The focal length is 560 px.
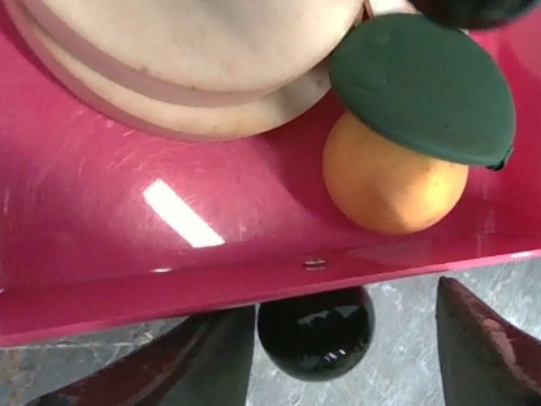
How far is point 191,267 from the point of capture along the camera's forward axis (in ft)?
0.513

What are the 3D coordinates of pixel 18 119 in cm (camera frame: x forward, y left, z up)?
(14.2, 5.8, 2.0)

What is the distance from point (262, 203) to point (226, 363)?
5.8 centimetres

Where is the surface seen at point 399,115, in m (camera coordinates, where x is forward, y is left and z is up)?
(0.127, -0.030, 0.020)

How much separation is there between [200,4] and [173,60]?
0.042 feet

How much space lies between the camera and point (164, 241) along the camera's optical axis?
154 mm

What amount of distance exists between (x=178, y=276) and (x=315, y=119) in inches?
2.32

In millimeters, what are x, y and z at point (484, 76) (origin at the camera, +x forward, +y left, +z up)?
(136, -54, 32)

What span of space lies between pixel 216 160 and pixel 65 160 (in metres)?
0.037

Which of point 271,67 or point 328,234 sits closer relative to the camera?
point 271,67

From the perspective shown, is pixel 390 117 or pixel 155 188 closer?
pixel 390 117

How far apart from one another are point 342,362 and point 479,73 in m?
0.078

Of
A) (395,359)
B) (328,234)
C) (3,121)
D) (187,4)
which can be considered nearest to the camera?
(187,4)

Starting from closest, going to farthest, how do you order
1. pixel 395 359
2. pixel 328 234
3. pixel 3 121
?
pixel 3 121
pixel 328 234
pixel 395 359

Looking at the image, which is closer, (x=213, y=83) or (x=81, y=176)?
(x=213, y=83)

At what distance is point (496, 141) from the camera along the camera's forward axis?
12.9 cm

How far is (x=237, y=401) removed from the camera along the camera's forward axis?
0.124 metres

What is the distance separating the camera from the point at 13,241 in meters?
0.142

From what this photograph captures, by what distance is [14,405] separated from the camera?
149 millimetres

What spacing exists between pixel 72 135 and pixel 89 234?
0.025m

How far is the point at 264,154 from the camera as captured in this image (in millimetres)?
163

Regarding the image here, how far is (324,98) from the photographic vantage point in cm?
16.5

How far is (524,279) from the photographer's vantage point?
225 mm
